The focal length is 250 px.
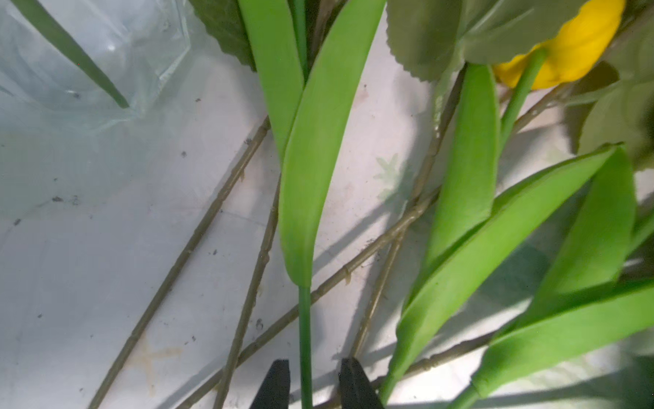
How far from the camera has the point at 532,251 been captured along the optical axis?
0.114m

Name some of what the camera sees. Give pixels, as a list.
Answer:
- thin green tulip stem (305, 330)

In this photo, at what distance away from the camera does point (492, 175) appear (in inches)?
3.53

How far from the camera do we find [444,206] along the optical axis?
9.4cm

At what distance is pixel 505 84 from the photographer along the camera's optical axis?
0.355 ft

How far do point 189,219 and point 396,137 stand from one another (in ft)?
0.324

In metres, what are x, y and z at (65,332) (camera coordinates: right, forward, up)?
(-0.118, 0.102, -0.054)

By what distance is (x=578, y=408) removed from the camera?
113 mm

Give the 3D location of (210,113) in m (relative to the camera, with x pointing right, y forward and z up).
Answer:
(-0.052, 0.110, 0.038)

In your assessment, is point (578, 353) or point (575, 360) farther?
point (575, 360)

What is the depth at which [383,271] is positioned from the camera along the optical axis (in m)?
0.110

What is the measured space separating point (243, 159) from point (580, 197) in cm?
15.0

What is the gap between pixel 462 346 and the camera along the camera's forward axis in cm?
11.1

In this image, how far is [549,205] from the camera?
0.311 feet

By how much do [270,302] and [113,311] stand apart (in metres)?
0.071

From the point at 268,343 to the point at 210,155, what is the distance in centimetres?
8.3
